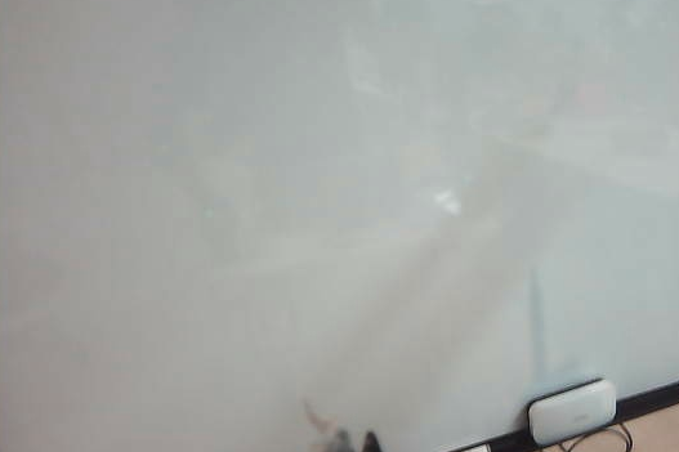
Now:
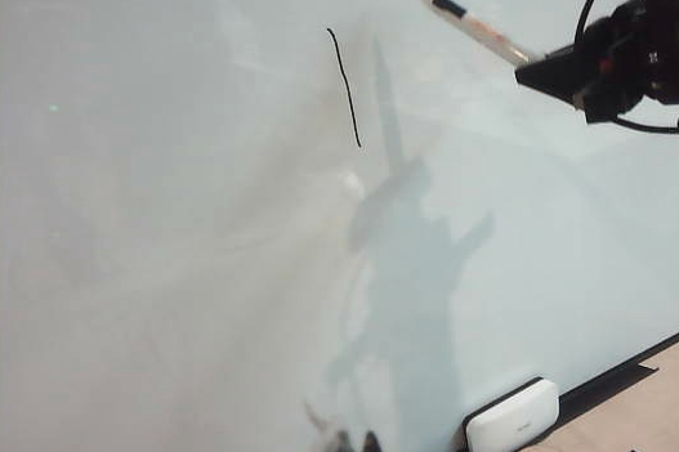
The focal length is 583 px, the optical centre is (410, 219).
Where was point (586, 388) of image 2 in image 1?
[647, 398]
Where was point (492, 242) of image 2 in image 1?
[566, 253]
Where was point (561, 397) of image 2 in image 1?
[620, 400]
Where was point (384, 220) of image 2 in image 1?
[476, 224]
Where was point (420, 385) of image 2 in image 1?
[493, 366]
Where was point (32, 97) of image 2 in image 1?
[244, 111]
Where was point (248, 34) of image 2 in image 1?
[389, 75]
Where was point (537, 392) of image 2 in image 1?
[597, 390]
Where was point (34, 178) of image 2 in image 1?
[237, 166]
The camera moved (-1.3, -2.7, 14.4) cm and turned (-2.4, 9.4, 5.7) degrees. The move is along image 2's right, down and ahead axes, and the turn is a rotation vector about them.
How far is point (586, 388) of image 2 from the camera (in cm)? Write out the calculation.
Match in image 1: (647, 398)
Lens distortion: small
Corrected for the turn = (647, 398) rotated by (2.4, -9.4, -5.7) degrees = (554, 345)
Shift in y = 345 − 388 = -43 px
Pixels from centre = 345 − 219 = 126 px
Depth = (focal length × move down − pixels from centre × move ahead) ÷ shift = (583 × (-2.7) − 126 × 14.4) ÷ (-43) = (-1574.1 − 1814.4) ÷ (-43) = -3388.5 ÷ (-43) = 78.8 cm
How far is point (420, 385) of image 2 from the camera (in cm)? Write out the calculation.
Match in image 1: (493, 366)
Lens distortion: small
Corrected for the turn = (493, 366) rotated by (2.4, -9.4, -5.7) degrees = (409, 335)
Shift in y = 335 − 385 = -50 px
Pixels from centre = 335 − 219 = 116 px
Depth = (focal length × move down − pixels from centre × move ahead) ÷ shift = (583 × (-2.7) − 116 × 14.4) ÷ (-50) = (-1574.1 − 1670.4) ÷ (-50) = -3244.5 ÷ (-50) = 64.9 cm
